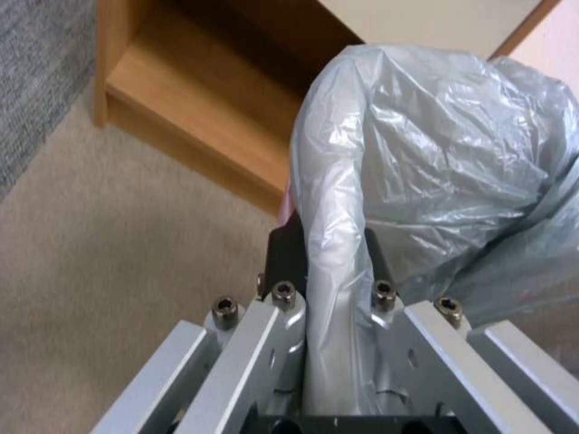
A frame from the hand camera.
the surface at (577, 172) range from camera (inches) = 6
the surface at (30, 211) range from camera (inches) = 13
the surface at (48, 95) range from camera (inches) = 16
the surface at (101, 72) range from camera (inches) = 14
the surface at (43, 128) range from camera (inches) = 15
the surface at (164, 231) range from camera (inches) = 16
